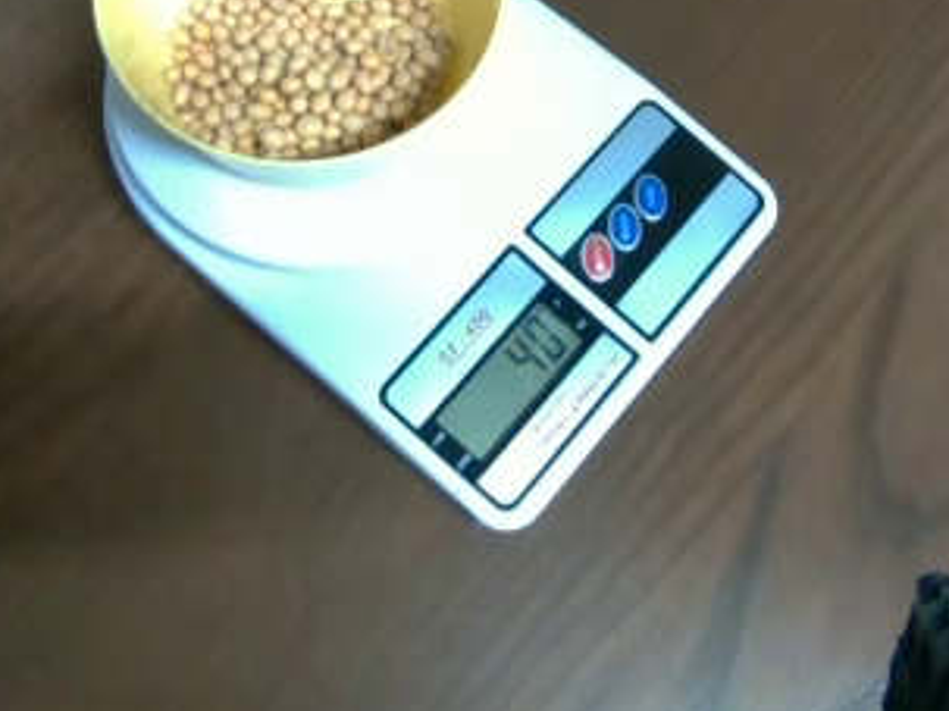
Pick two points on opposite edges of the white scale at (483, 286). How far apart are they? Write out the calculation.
True span ≈ 15.0 cm
Opposite edges: (281, 342), (558, 19)
Span in pixels = √((558 − 281)² + (342 − 19)²) = 426 px
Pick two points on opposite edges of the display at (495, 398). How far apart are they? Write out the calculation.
True span ≈ 5.3 cm
Opposite edges: (457, 443), (563, 319)
Span in pixels = √((563 − 457)² + (443 − 319)²) = 163 px
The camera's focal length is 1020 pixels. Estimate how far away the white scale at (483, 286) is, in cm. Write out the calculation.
Depth = focal length × true span / span in pixels = 1020 × 15.0 / 426 = 35.9 cm
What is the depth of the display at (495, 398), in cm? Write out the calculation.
Depth = focal length × true span / span in pixels = 1020 × 5.3 / 163 = 33.2 cm
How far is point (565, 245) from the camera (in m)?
0.336
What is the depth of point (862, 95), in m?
0.379
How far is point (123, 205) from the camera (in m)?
0.360
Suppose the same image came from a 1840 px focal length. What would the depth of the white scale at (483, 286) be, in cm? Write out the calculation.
Depth = focal length × true span / span in pixels = 1840 × 15.0 / 426 = 64.8 cm
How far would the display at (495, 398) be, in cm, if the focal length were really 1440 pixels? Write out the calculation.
Depth = focal length × true span / span in pixels = 1440 × 5.3 / 163 = 46.8 cm
